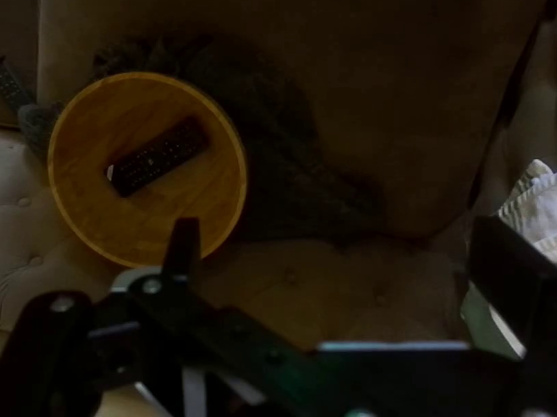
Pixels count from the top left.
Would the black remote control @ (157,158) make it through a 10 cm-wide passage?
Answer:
Yes
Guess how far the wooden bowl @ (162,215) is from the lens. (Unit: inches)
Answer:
~31.5 in
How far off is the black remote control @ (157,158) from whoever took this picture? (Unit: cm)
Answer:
~77.8 cm
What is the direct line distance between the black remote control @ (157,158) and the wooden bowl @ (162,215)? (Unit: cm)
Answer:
~9.3 cm
